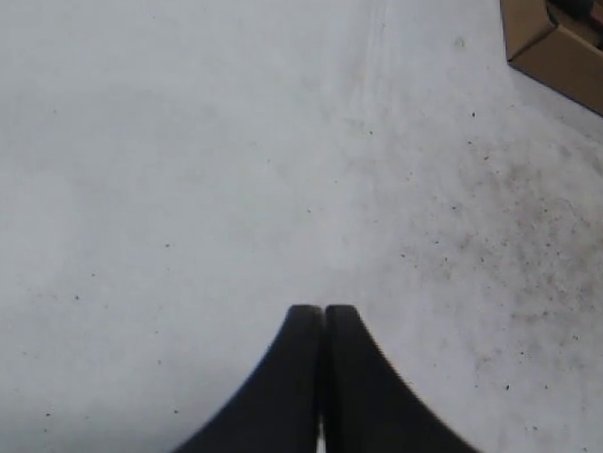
In this image, the depth of point (478, 39) is roughly 37 centimeters.
In this photo, of point (524, 276) and the box at pixel (586, 65), the one closer to the camera is point (524, 276).
The difference in camera distance, point (47, 13) minus point (308, 380), is 13 centimeters.
